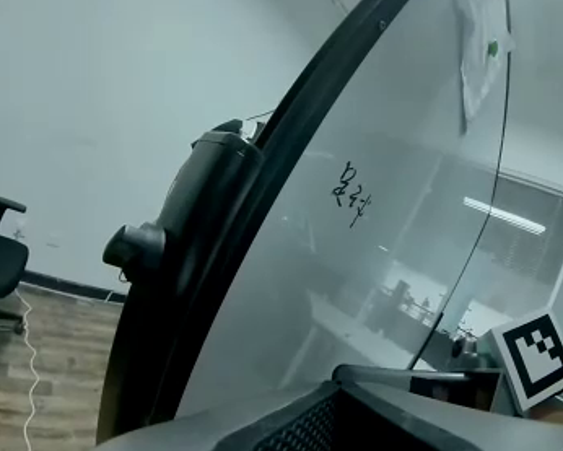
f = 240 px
Along the optical axis, what's the offset from the spot at pixel (155,411) to the spot at pixel (482,192)? Answer: 47 cm.
Looking at this photo, is the spot at pixel (342,388) farther from the camera than the spot at pixel (197,101)? (yes/no) Answer: No.
Could you estimate how far the spot at pixel (230,57) is from the camera? Answer: 183 cm.
How far do you reckon the spot at pixel (155,411) is from the spot at pixel (197,101)? Answer: 208 cm.
Check whether the distance from the camera to the spot at pixel (528,365) is below 6 cm. (yes/no) Answer: No.
camera to the spot at pixel (275,292) distance pls Answer: 15 cm.
Between the spot at pixel (230,57) and the spot at pixel (528,365), what's the distance? Answer: 231 cm.
